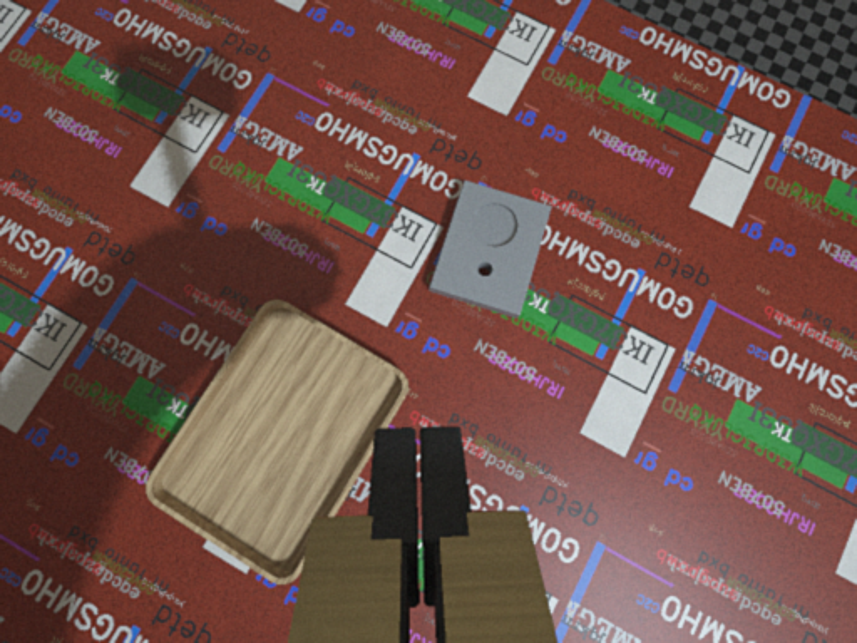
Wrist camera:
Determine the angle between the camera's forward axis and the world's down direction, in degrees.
9
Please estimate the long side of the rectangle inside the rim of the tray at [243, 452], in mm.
137
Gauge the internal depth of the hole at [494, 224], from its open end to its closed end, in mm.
3
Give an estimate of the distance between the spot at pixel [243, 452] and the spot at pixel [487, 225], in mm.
216
